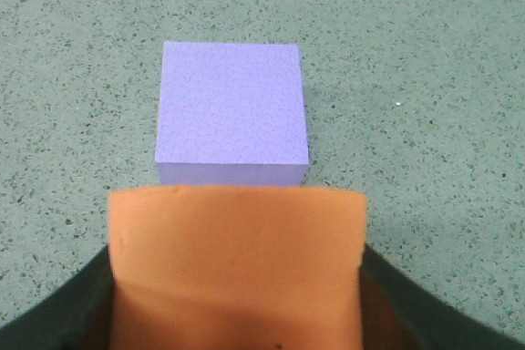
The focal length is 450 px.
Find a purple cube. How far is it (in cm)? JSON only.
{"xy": [231, 123], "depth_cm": 18.1}
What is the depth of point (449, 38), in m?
0.29
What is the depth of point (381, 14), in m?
0.29
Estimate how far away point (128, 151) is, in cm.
24.1
